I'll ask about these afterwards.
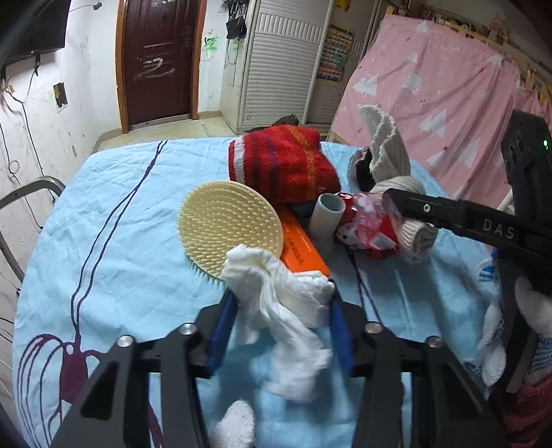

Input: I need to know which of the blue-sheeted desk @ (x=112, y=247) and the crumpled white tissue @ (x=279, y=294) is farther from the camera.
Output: the blue-sheeted desk
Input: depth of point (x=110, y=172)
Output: 196 millimeters
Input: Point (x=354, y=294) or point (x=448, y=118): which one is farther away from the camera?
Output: point (x=448, y=118)
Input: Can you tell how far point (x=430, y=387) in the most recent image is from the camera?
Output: 40 millimeters
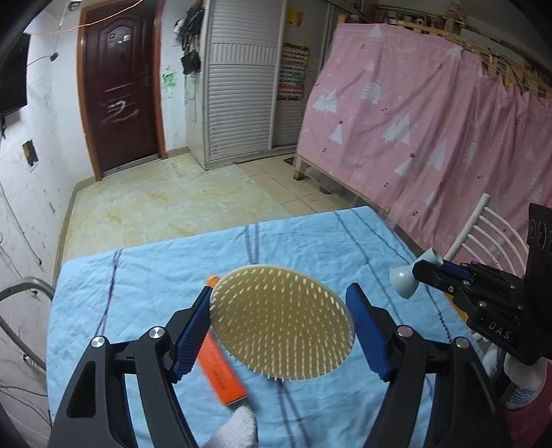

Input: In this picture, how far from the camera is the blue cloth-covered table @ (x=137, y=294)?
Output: 222 millimeters
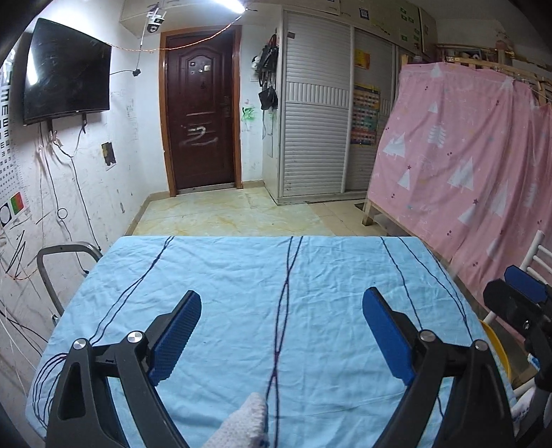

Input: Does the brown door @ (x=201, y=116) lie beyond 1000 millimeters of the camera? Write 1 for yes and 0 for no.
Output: 1
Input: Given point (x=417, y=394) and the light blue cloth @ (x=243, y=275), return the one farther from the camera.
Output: the light blue cloth @ (x=243, y=275)
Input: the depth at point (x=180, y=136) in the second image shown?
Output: 2202 millimeters
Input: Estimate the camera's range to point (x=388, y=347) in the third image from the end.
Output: 60 millimeters
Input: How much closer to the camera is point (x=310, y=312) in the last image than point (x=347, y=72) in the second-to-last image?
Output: 1042 millimeters
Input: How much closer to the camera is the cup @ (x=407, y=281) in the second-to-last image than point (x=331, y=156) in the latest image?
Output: 1935 millimeters
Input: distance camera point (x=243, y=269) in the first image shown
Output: 103 millimeters
